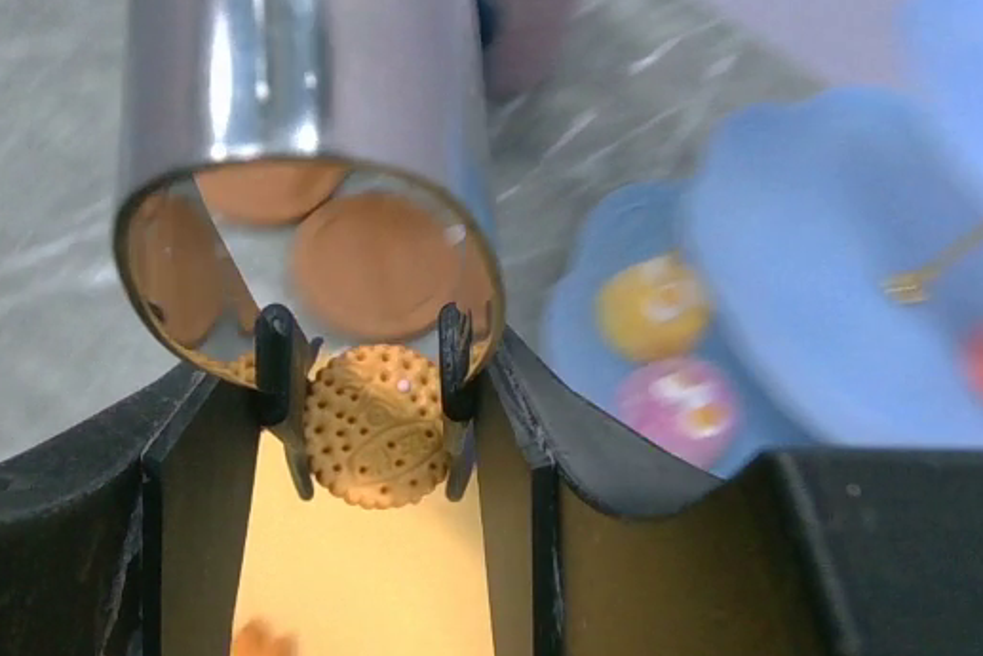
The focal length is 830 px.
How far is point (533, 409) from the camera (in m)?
0.10
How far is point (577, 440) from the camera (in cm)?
8.9
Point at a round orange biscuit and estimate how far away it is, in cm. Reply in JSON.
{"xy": [375, 424], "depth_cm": 12.8}
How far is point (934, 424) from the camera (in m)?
0.31
